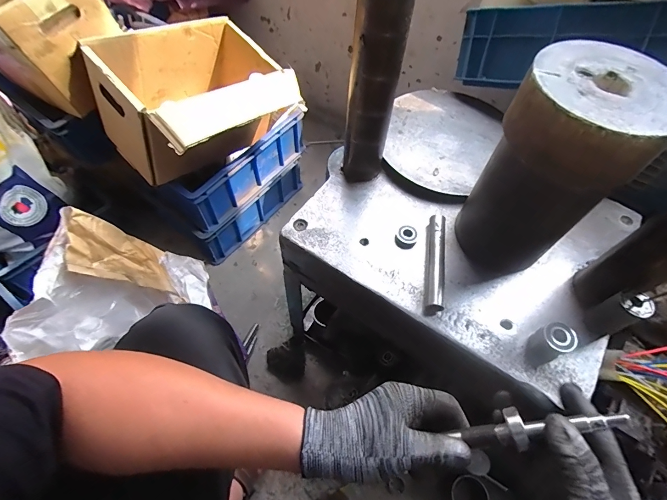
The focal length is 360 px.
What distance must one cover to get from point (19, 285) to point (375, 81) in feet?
3.05

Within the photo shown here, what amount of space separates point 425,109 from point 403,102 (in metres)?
0.04

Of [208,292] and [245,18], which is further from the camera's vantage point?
[245,18]

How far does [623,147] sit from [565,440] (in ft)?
0.83

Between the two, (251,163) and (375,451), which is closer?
(375,451)

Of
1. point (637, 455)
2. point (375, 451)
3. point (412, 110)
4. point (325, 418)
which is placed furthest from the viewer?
point (412, 110)

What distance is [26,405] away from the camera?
0.28 m

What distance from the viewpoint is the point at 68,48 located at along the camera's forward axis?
659 millimetres

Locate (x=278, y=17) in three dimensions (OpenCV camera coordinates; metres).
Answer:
(-0.178, -0.760, 1.162)

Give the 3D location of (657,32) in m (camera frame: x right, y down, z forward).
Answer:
(0.455, -0.306, 0.499)

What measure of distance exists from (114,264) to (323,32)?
35.82 inches

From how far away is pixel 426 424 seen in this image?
325mm

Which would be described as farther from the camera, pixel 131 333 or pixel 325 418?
pixel 131 333

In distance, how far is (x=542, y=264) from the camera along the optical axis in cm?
52.8

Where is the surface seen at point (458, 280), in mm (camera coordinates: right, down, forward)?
(179, 44, 508)

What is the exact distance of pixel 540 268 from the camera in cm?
52.5

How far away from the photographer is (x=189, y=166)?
0.76m

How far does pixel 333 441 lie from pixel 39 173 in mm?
877

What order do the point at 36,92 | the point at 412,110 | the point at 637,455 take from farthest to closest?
the point at 36,92
the point at 412,110
the point at 637,455

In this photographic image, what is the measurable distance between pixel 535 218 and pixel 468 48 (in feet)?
1.32

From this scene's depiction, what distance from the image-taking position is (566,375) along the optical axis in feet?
1.46

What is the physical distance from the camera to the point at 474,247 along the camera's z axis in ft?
1.67

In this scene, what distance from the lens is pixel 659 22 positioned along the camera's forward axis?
0.49 meters
